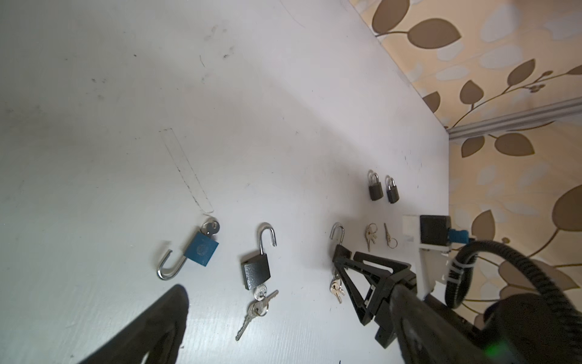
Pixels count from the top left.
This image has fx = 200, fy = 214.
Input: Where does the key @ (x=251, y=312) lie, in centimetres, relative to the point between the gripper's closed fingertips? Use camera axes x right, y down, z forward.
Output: (-4.4, 9.2, 14.2)
